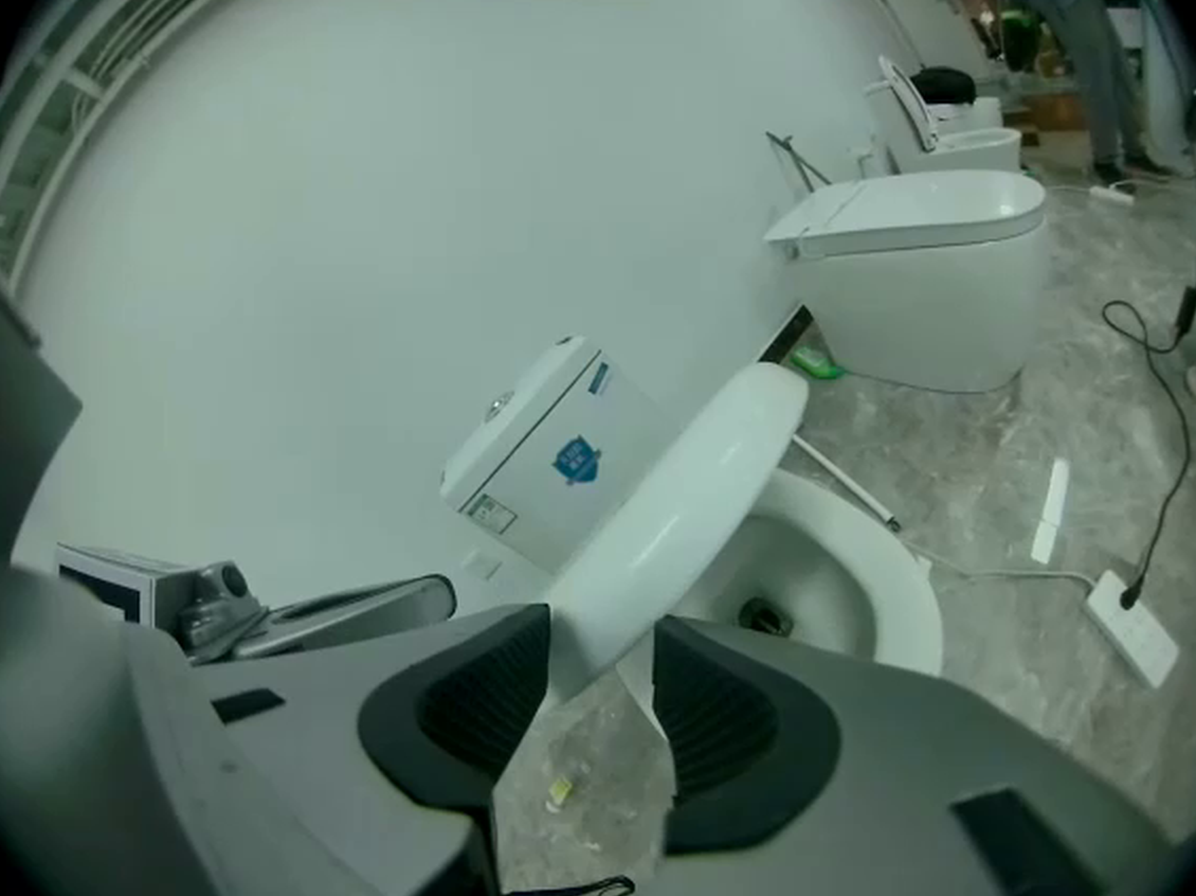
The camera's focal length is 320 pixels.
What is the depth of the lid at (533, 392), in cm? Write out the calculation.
Actual span ≈ 31.7 cm
Opposite edges: (443, 496), (582, 337)
Span in the image = √((582 − 443)² + (496 − 337)²) = 211 px
Depth = focal length × actual span ÷ span in the image = 320 × 31.7 ÷ 211 = 48.1 cm
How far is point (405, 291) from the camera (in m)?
0.64
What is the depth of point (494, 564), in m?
0.92
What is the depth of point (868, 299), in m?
0.61
